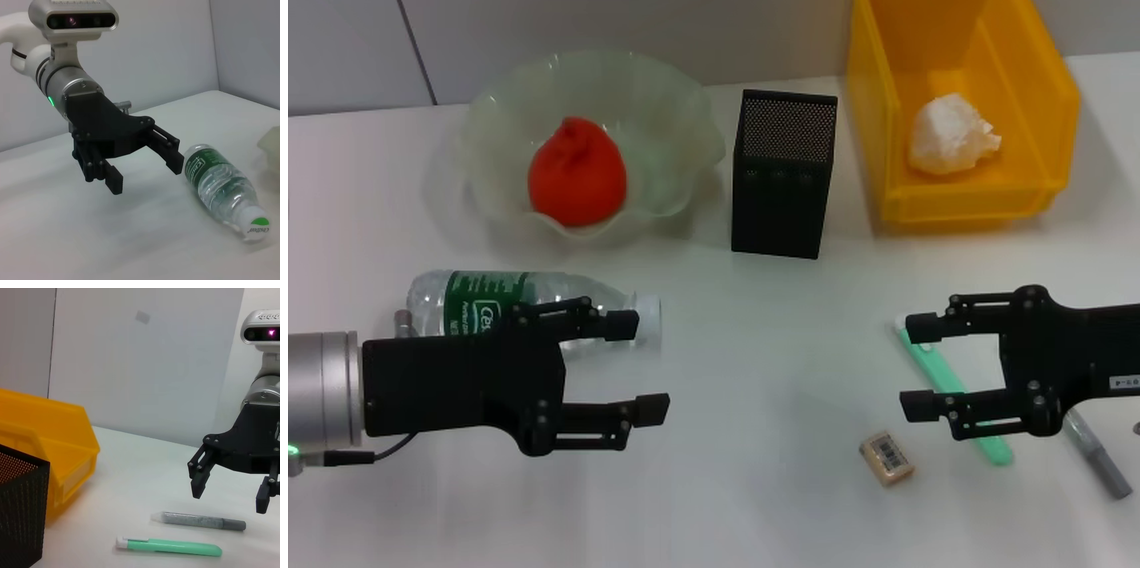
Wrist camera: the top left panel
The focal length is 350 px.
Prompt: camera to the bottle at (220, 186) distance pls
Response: About 40.7 centimeters.

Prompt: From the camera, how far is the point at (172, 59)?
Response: About 90.8 centimeters.

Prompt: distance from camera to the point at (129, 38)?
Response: About 85.8 centimeters.

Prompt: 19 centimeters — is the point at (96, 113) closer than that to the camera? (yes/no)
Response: No.

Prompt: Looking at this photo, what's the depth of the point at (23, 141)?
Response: About 86.2 centimeters.

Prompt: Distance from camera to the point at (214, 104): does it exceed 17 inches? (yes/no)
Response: Yes.

